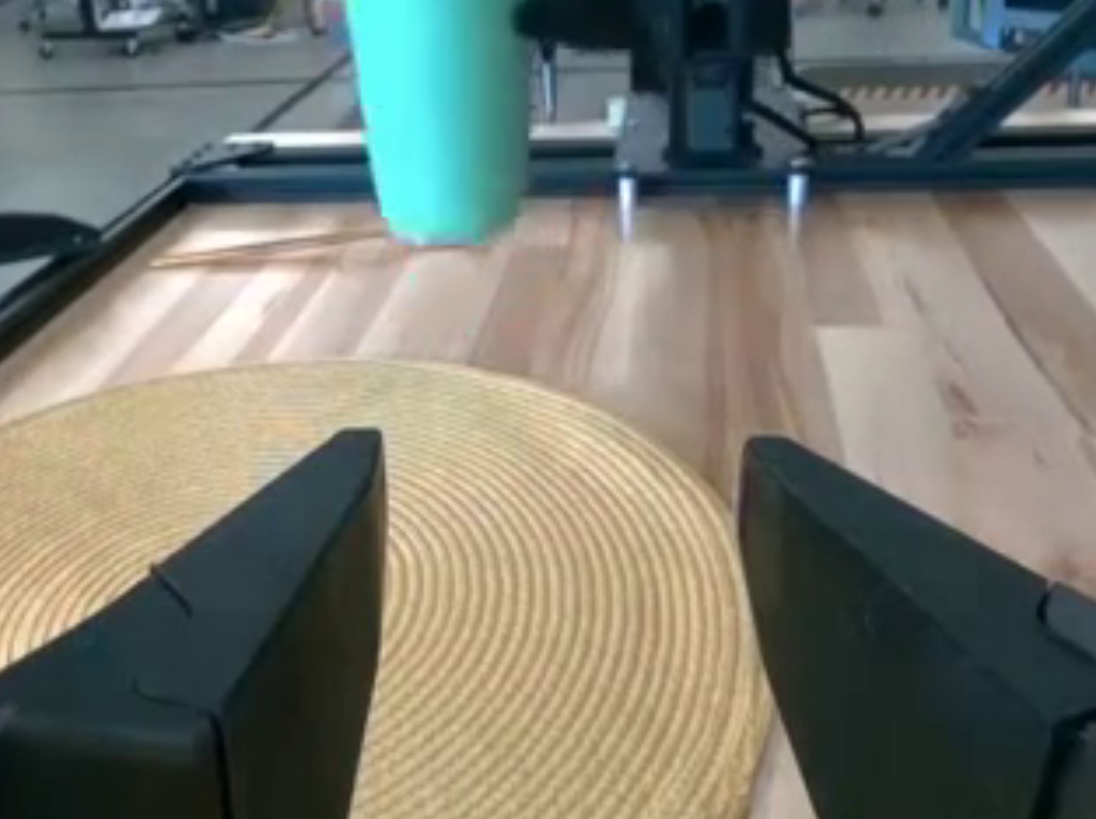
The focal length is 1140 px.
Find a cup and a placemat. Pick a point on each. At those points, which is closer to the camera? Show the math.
Cup: pixel (446, 75), depth ≈ 44.0 cm
Placemat: pixel (509, 603), depth ≈ 36.8 cm
Compare the depths: 36.8 < 44.0
Answer: placemat
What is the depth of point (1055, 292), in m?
0.56
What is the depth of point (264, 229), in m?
0.74
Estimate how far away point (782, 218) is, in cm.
68.9
